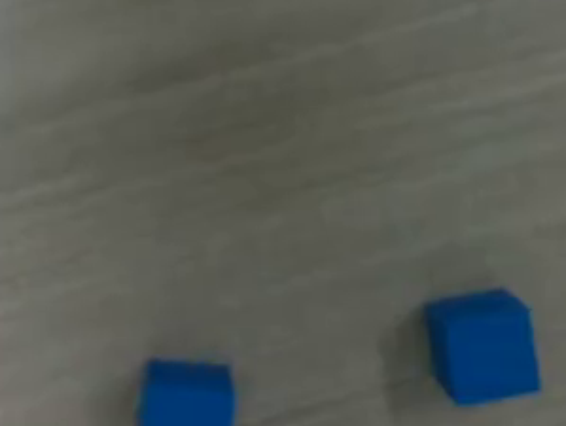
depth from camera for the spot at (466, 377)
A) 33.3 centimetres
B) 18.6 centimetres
A
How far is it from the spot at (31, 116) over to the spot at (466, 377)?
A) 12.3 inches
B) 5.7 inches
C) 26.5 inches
B
